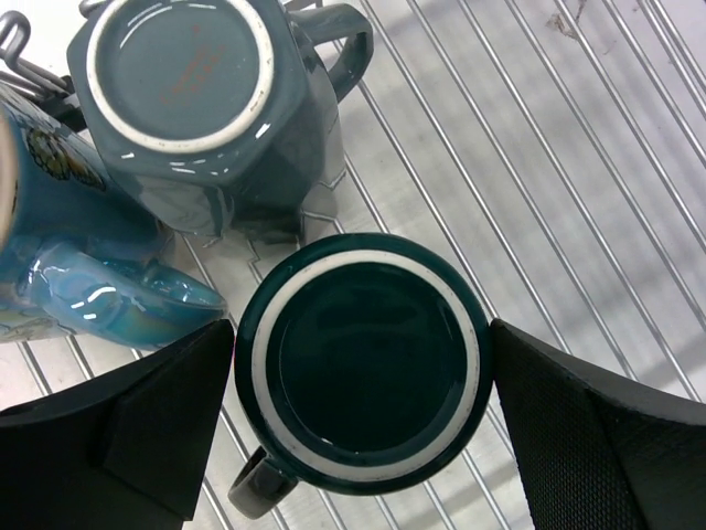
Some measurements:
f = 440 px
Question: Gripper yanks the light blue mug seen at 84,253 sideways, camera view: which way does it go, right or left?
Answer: Right.

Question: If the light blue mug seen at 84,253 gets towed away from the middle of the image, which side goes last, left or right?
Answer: Right.

